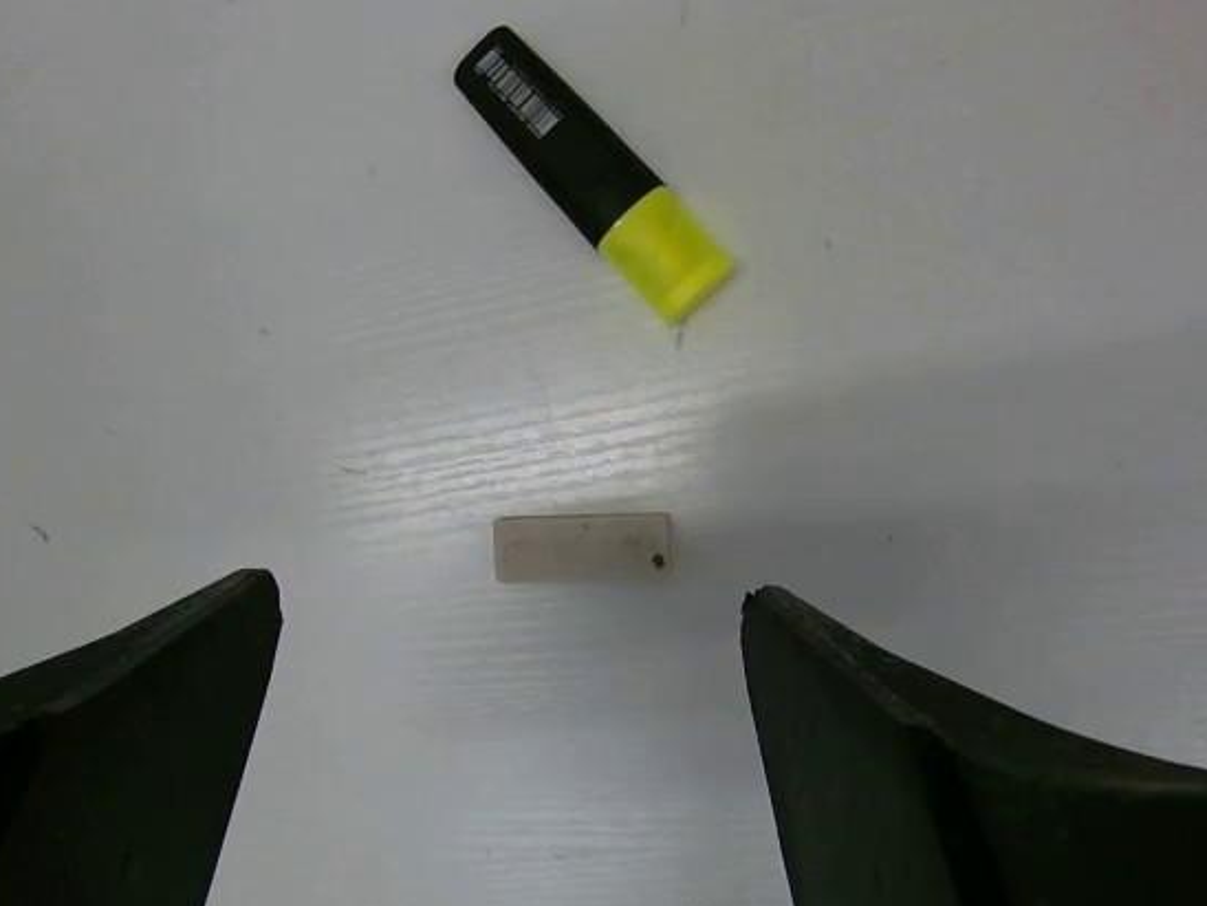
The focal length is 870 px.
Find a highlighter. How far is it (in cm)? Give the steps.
Location: (615, 199)
Opposite edges: (471, 50), (707, 297)
Size in pixels = √((707 - 471)² + (297 - 50)²) = 342 px
True size ≈ 10.6 cm
Distance = focal length × true size / size in pixels = 870 × 10.6 / 342 = 27.0 cm
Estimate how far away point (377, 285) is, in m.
0.287
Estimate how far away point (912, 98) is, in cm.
24.8
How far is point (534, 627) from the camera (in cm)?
28.2
